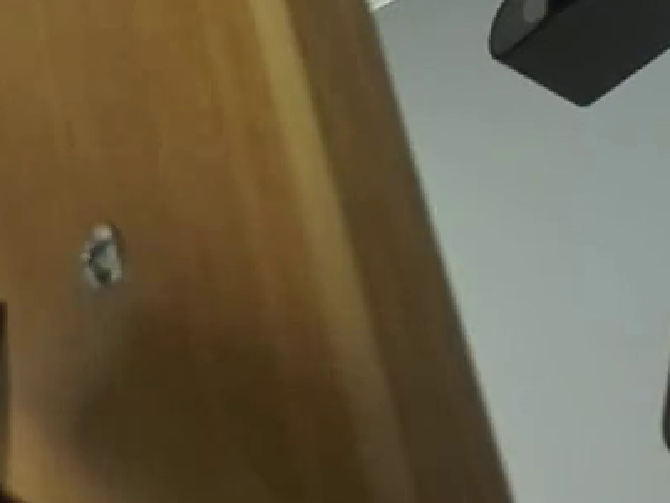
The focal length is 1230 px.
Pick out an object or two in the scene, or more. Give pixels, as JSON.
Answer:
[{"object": "door", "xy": [24, 4]}]

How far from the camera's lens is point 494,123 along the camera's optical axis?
4.802 ft

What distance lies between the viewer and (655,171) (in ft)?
4.556

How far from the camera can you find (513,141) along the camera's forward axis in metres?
1.450

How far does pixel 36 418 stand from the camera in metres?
0.166

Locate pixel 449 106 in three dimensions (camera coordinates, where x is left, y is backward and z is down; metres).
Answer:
(-0.130, -1.488, -0.171)

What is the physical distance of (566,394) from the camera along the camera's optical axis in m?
1.367

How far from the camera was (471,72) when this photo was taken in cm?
148.8

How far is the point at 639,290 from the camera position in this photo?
136.6 centimetres

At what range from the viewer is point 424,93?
1503 millimetres
